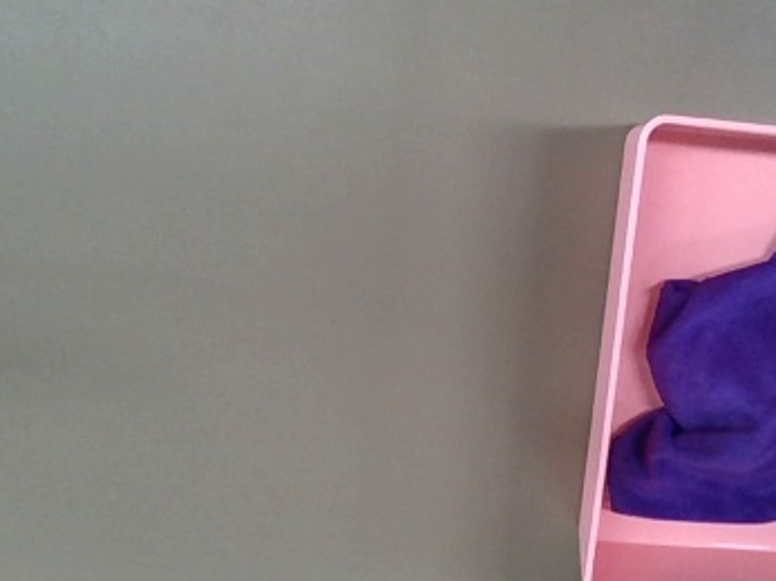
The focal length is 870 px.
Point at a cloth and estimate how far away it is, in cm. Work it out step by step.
Location: (750, 343)
Edge pixels: (711, 522), (753, 266)
Size in pixels = √((753 - 711)² + (522 - 266)²) = 259 px
Physical size ≈ 18.7 cm
Distance = focal length × physical size / size in pixels = 870 × 18.7 / 259 = 62.8 cm
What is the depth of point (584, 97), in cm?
55.5
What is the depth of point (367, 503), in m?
0.627
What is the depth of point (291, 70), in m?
0.547
